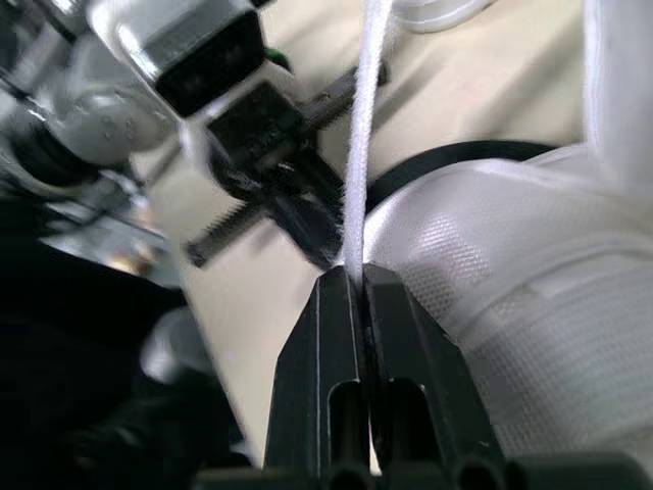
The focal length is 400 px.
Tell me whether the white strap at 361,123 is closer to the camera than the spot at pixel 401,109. yes
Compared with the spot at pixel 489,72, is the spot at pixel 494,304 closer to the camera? yes
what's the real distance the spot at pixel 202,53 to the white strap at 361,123 71 mm
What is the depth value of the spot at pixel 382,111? 219 mm
